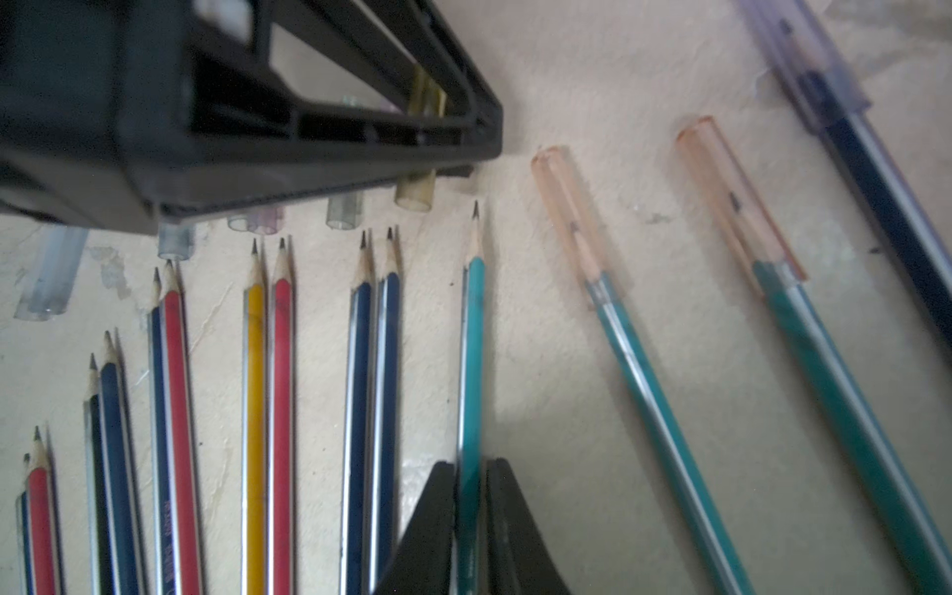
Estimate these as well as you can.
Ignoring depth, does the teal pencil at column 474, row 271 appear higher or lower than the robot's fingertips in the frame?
Higher.
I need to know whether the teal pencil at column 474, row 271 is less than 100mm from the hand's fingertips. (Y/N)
Y.
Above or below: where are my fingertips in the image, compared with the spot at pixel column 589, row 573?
Above.
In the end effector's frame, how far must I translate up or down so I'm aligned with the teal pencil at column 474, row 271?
46mm up.
